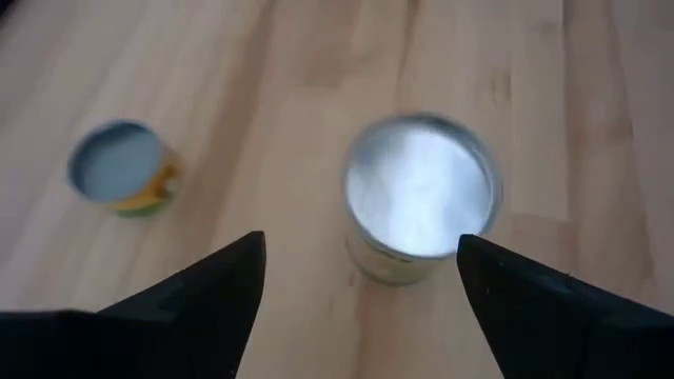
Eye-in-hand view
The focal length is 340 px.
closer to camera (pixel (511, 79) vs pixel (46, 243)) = Pixel (46, 243)
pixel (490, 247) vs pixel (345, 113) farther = Pixel (345, 113)
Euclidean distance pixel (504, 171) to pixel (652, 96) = 15.1 cm
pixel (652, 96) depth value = 28.1 cm
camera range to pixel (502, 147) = 26.6 cm
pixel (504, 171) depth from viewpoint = 25.8 cm
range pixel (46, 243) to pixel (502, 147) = 34.8 cm
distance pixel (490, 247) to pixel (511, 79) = 25.0 cm
